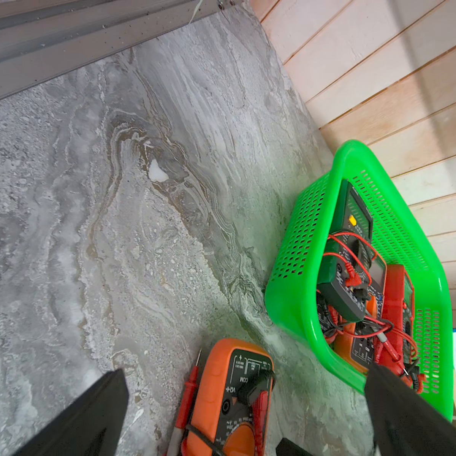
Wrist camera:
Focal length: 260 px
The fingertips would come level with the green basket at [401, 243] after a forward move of 0.309 metres.
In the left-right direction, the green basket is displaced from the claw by 0.257 metres to the right.
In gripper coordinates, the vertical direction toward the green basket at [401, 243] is down.
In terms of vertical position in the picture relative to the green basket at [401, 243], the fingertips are further down.
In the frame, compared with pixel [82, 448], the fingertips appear higher.
